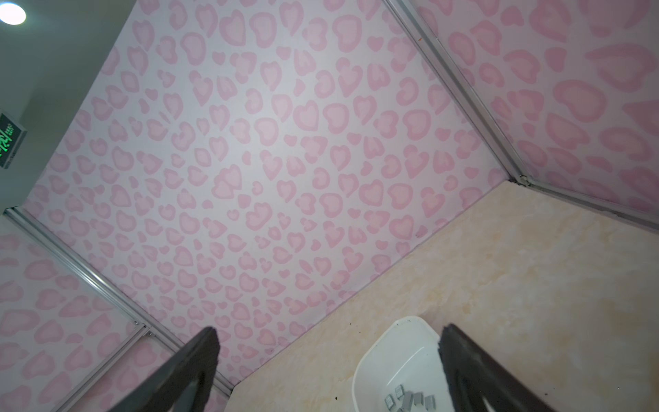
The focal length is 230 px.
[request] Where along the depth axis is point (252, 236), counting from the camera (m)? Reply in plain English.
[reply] About 0.73 m.
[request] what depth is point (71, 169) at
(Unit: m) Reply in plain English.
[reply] About 0.73 m.
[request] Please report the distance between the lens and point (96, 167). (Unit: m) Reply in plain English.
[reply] About 0.72 m from the camera.
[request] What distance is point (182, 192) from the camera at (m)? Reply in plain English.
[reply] It's 0.72 m away.
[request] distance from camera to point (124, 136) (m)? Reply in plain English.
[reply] Its depth is about 0.68 m.
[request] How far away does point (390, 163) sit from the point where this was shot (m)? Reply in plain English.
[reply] The depth is 0.62 m.
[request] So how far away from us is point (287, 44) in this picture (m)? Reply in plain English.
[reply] Somewhere near 0.57 m.
